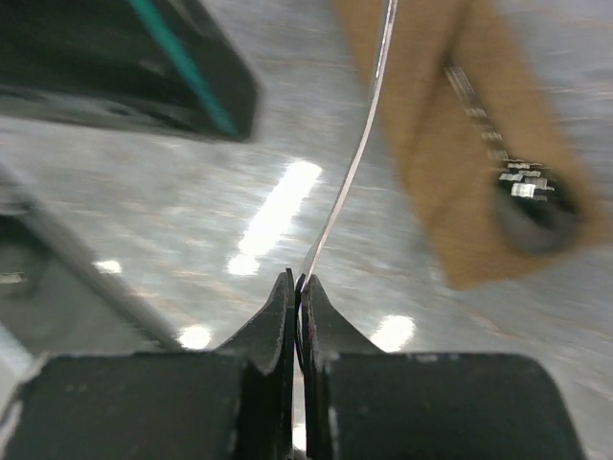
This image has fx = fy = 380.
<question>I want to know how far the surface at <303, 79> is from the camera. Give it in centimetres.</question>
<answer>about 25.3 cm</answer>
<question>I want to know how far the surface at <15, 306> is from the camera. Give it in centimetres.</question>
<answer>about 35.5 cm</answer>
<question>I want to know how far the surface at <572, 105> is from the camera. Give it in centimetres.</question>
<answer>about 20.9 cm</answer>
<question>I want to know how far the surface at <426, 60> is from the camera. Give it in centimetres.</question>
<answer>about 20.4 cm</answer>
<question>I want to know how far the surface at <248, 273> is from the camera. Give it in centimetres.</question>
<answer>about 28.2 cm</answer>
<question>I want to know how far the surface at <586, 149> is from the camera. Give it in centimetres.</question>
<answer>about 21.0 cm</answer>
